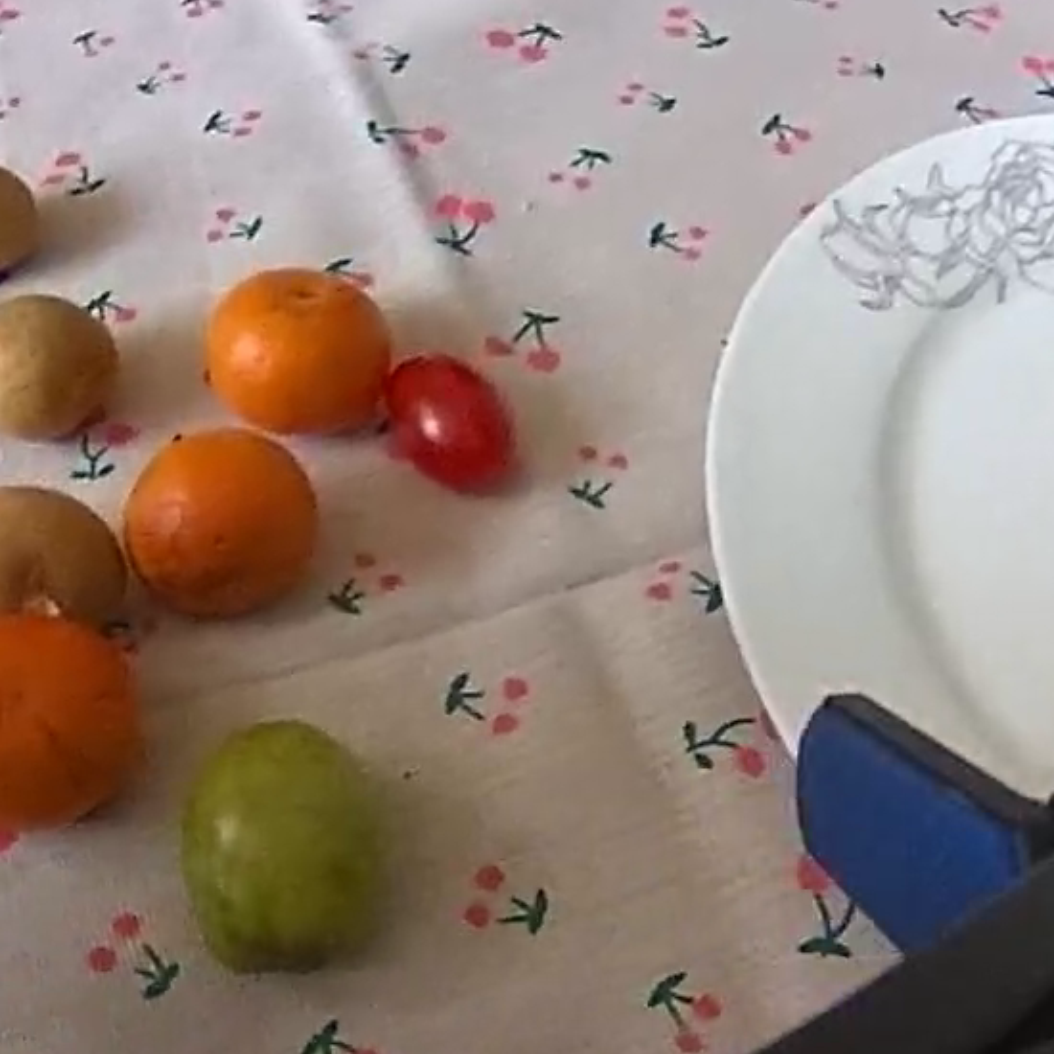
Input: Asked to hand over the right-hand one of the two as seen in the picture, which would you give, the large orange at (33, 715) or the green fruit at (282, 846)?
Output: the green fruit
Input: Claim one: the green fruit at (282, 846) sits left of the tan fruit at (29, 552). Claim two: the green fruit at (282, 846) sits right of the tan fruit at (29, 552). Which claim is true, the second claim or the first claim?
Output: the second claim
Input: If I flick the large orange at (33, 715) sideways toward whichever left-or-right border of the image is closest, does it go left or right?
Output: left
